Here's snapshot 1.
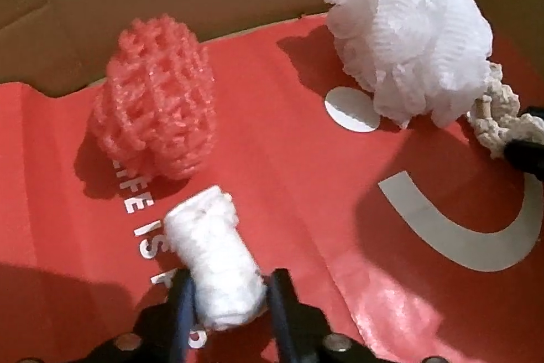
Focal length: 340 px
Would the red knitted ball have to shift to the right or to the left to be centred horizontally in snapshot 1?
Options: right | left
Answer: right
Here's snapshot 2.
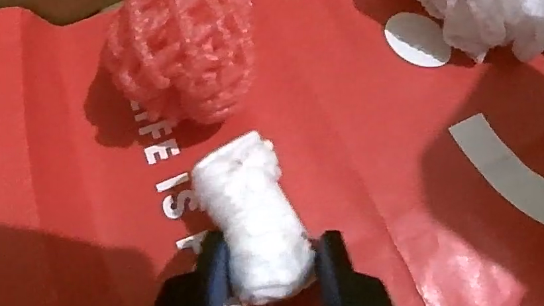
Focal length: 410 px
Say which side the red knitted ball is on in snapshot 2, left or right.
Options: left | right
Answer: left
